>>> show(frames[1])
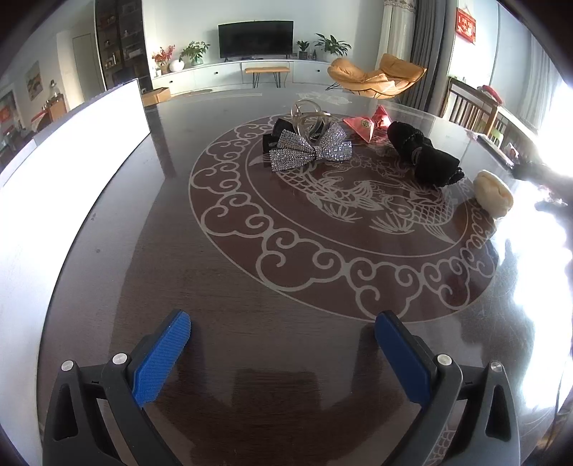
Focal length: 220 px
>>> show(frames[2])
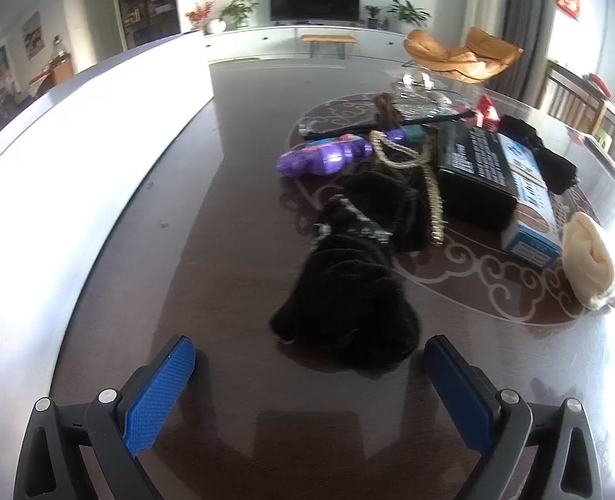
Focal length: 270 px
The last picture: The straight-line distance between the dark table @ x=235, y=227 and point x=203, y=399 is 9.9 cm.
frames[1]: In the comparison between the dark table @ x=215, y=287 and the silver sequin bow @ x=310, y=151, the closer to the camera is the dark table.
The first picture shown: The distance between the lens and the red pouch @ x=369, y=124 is 24.2 cm.
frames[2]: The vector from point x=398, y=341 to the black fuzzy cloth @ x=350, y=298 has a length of 2.6 cm.
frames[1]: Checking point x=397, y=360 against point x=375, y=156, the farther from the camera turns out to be point x=375, y=156.
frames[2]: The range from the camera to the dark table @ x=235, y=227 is 16.1 cm.
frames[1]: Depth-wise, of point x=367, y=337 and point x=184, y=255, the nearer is point x=367, y=337.
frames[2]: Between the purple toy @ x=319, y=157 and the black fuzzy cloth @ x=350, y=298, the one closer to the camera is the black fuzzy cloth.
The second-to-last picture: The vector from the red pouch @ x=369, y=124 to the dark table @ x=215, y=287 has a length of 27.1 cm.
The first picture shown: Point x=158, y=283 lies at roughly 12.3 cm from the camera.
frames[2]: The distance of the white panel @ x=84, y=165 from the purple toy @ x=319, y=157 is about 15.2 cm.
